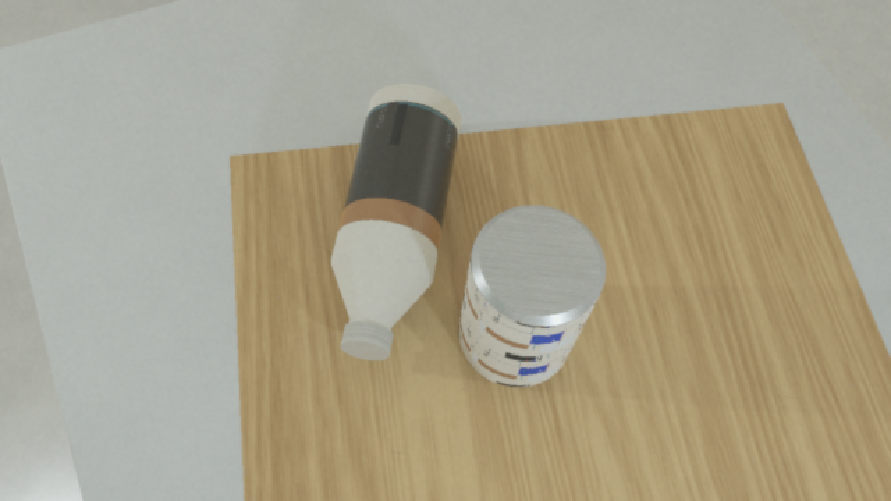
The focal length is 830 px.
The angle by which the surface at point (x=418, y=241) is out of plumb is 50°.
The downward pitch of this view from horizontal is 62°.
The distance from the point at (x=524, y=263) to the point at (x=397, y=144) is 0.136 m.
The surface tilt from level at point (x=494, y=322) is 90°.
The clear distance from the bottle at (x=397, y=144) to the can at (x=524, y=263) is 0.023 m.
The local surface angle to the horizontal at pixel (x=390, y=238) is 8°.
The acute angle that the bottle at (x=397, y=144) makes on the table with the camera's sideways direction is 81°.
